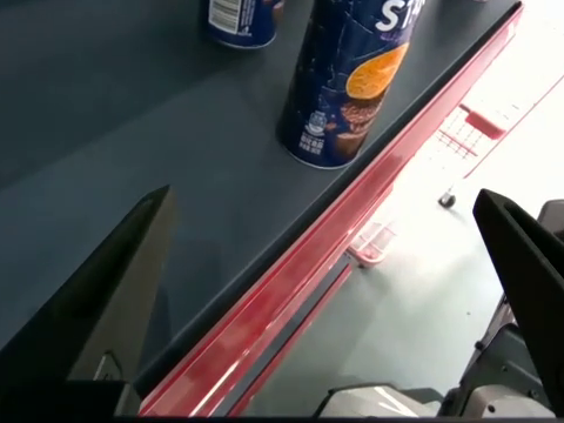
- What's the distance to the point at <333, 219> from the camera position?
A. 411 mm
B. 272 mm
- B. 272 mm
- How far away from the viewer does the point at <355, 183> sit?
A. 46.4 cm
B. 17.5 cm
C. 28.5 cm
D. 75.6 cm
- C. 28.5 cm
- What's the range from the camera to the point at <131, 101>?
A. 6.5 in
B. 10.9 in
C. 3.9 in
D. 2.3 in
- B. 10.9 in
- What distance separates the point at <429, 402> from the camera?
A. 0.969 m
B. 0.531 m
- A. 0.969 m
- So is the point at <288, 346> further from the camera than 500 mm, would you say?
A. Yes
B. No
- A. Yes
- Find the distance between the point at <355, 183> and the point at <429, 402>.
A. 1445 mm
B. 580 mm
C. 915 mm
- C. 915 mm
